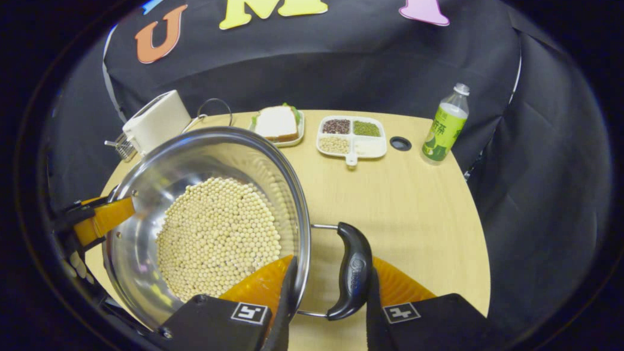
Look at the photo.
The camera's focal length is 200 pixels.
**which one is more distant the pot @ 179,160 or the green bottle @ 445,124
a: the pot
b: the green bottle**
b

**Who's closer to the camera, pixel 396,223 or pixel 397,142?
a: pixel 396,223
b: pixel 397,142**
a

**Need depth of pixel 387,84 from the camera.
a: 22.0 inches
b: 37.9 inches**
a

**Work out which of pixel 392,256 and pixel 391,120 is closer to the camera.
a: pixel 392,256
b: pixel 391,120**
a

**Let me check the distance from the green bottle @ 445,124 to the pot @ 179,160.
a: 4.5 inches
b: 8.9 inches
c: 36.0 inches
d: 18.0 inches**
d

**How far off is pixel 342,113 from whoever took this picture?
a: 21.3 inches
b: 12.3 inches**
a

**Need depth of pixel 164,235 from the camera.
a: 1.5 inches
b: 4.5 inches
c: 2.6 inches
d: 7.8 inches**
d

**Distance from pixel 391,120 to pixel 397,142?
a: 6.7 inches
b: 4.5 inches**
b

